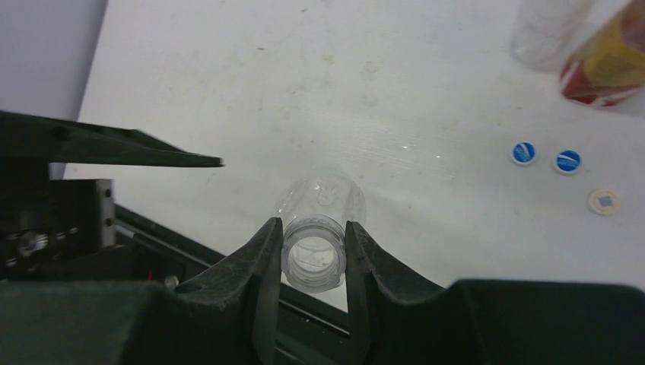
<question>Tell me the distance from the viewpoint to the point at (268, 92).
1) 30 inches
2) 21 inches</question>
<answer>2</answer>
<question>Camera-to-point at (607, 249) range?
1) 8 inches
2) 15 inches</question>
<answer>2</answer>
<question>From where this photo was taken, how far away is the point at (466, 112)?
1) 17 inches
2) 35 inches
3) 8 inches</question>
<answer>1</answer>
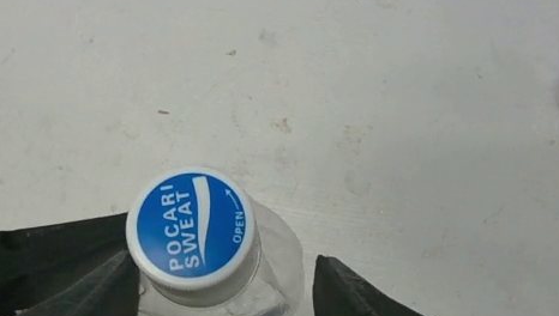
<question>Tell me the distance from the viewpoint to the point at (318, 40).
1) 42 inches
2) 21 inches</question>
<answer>2</answer>
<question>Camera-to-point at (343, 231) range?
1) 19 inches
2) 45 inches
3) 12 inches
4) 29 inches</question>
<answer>1</answer>
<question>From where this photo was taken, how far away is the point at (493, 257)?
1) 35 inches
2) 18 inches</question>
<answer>2</answer>
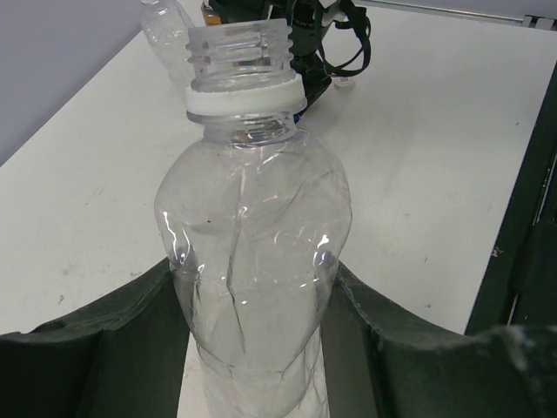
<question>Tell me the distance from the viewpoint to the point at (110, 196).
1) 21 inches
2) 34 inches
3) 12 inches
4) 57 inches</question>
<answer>1</answer>
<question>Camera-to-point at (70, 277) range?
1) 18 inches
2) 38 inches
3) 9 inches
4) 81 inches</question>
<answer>1</answer>
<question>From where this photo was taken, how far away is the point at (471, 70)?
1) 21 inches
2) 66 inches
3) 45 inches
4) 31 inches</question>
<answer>1</answer>
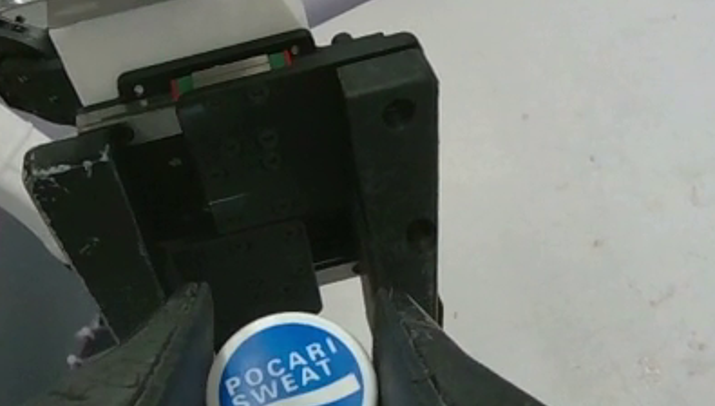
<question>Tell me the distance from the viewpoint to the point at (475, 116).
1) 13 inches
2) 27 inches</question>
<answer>2</answer>
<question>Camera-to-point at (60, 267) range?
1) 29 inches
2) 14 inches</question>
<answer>1</answer>
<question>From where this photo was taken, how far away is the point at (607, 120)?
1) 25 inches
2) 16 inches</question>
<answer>1</answer>
